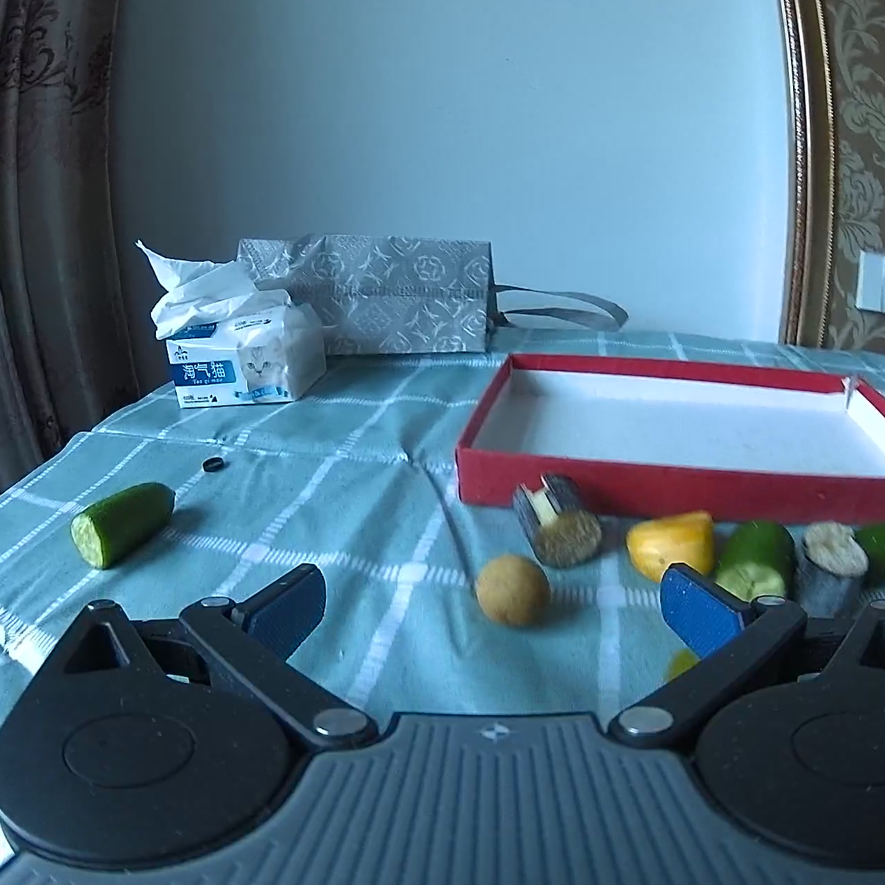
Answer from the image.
- To crop the tissue pack out of the photo while keeping the round brown fruit located at column 510, row 588, which edge should you trim from: bottom or top?
(A) bottom (B) top
- B
- If I poke the tissue pack on its left side, will it slide toward the centre of the photo?
(A) yes (B) no
- A
- Using clock directions with 12 straight ahead, is the box located at column 702, row 490 nearer 9 o'clock or 3 o'clock for someone in front of the camera facing it?
(A) 9 o'clock (B) 3 o'clock
- A
- If the box located at column 702, row 490 must end up exactly halfway across the photo, which way does it travel, right or left?
(A) left (B) right
- A
- If the tissue pack and the round brown fruit located at column 510, row 588 were towed in a line straight toward the camera, would the round brown fruit located at column 510, row 588 be in front?
(A) no (B) yes
- B
- Which half of the photo, left or right, would you crop off to get rid of the tissue pack?
(A) left (B) right
- A
